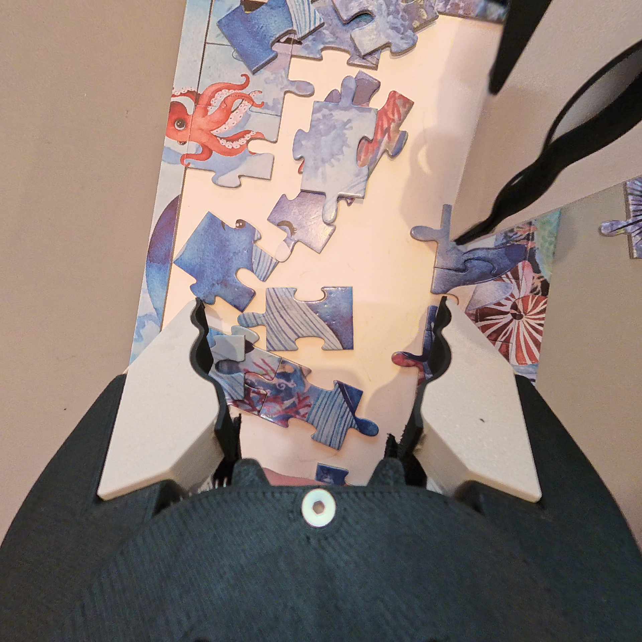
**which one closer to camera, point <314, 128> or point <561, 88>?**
point <561, 88>

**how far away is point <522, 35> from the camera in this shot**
~6.8 centimetres

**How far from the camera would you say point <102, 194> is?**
~14.5 centimetres

